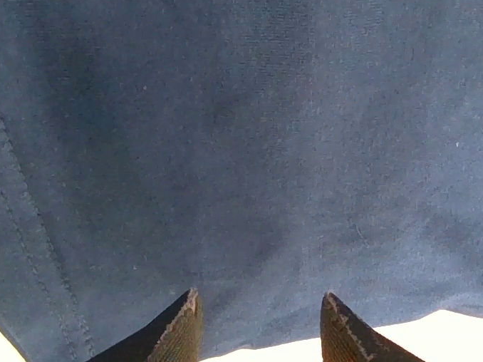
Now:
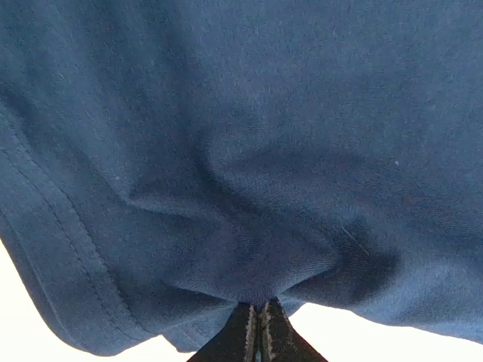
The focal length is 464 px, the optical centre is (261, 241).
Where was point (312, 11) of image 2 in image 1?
[451, 1]
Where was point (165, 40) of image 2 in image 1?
[288, 6]
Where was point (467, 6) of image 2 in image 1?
out of view
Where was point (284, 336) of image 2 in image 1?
on the gripper
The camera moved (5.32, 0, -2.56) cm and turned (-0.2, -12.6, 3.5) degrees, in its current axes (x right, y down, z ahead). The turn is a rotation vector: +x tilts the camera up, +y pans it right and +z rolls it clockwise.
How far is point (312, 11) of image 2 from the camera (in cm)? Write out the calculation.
Same point in image 1: (451, 1)
Lens distortion: small
With the camera's turn undone = (451, 1) rotated by (0.2, 12.6, -3.5) degrees = (567, -47)
Parallax in x = 567 - 312 = 255 px
Pixels from centre = 567 - 261 = 306 px
Depth = (focal length * move right - pixels from centre * move ahead) / parallax = (464 * 5.32 - 306 * (-2.56)) / 255 = (2468.48 - (-783.36)) / 255 = 3251.84 / 255 = 12.8 cm
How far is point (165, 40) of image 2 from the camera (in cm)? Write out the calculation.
Same point in image 1: (288, 6)
Lens distortion: small
With the camera's turn undone = (288, 6) rotated by (0.2, 12.6, -3.5) degrees = (378, -9)
Parallax in x = 378 - 165 = 213 px
Pixels from centre = 378 - 261 = 117 px
Depth = (focal length * move right - pixels from centre * move ahead) / parallax = (464 * 5.32 - 117 * (-2.56)) / 213 = (2468.48 - (-299.52)) / 213 = 2768 / 213 = 13.0 cm
